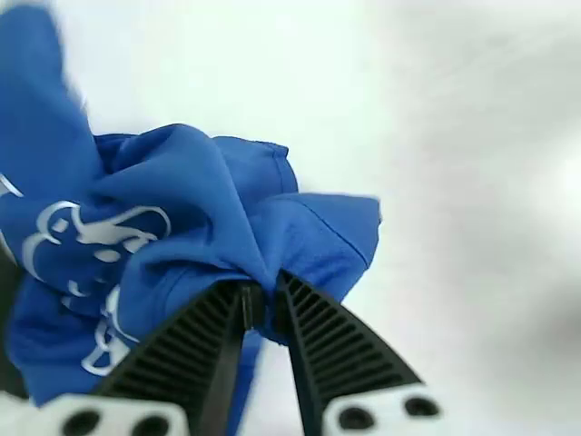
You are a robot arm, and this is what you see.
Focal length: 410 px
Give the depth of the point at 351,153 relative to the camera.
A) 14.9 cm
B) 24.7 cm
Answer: B
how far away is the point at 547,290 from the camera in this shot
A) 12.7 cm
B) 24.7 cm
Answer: B
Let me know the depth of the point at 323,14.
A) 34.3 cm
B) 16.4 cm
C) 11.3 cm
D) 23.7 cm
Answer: D
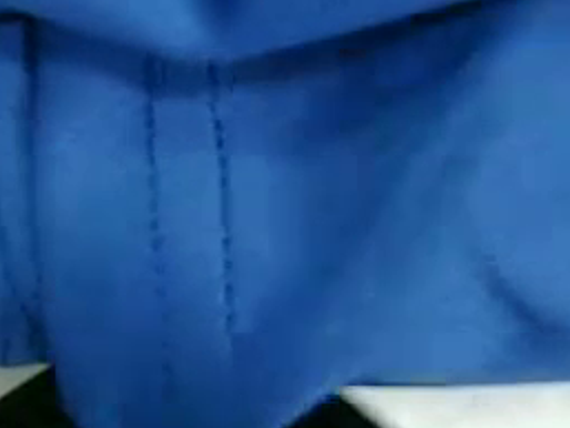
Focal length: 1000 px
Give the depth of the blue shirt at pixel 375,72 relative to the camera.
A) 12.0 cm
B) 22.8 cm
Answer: A
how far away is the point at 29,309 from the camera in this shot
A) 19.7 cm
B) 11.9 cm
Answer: B
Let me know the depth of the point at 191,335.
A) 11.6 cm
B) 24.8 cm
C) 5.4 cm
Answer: A
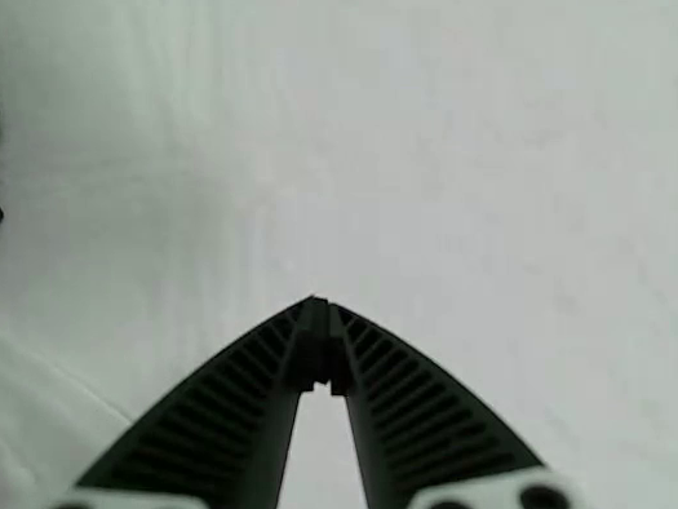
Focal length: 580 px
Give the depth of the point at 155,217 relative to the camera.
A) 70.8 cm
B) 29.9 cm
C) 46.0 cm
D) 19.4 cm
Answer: D
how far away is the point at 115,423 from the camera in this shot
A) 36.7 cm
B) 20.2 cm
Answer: B
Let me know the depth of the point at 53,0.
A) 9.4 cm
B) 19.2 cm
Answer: B
